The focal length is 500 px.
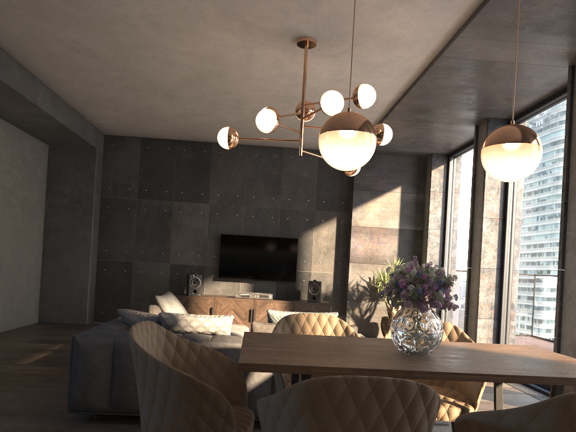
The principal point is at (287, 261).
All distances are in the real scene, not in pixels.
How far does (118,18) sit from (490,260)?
4691mm

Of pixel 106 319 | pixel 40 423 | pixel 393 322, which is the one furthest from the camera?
pixel 106 319

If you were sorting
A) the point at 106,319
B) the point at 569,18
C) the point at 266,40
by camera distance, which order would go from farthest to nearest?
the point at 106,319 > the point at 266,40 > the point at 569,18

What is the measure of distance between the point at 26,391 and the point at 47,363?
3.54 feet

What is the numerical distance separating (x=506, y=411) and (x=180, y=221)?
7.24m

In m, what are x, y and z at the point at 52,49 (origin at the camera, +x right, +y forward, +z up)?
(-2.27, 4.79, 2.05)

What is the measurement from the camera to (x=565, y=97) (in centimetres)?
494

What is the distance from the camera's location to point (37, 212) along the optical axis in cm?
748

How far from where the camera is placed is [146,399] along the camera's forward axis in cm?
189

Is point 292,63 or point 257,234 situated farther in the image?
point 257,234

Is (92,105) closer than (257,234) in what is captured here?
Yes

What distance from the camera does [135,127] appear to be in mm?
7539

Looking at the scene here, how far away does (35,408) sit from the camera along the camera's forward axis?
3492 millimetres

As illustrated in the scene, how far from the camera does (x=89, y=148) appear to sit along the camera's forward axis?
305 inches

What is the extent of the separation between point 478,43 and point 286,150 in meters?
4.48

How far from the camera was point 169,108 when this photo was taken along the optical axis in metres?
6.46

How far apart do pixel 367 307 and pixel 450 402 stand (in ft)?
18.5

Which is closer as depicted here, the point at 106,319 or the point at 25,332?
the point at 25,332

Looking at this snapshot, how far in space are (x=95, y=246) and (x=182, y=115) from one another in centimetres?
269

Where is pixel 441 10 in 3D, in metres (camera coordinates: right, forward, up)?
(1.14, 3.68, 1.86)

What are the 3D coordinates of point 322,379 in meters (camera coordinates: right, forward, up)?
(0.09, 1.26, -0.30)

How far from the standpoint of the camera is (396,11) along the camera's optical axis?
12.2ft

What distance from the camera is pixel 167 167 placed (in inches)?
320
